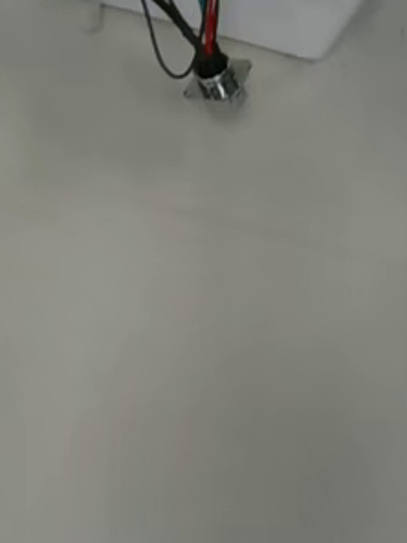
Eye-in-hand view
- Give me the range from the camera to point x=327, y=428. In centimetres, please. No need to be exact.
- Maybe 41 cm.
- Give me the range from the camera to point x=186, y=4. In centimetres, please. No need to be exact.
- Maybe 47 cm.
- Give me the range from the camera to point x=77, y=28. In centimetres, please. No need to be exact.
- Maybe 47 cm.
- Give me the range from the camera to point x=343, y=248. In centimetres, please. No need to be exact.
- Maybe 46 cm.
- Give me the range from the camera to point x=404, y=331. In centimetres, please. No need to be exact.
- Maybe 45 cm.
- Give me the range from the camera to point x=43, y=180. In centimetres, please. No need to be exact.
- Maybe 42 cm.
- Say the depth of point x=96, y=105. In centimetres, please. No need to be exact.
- I'd say 45 cm.
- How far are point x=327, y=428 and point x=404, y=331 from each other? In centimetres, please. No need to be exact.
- Roughly 8 cm in a straight line.
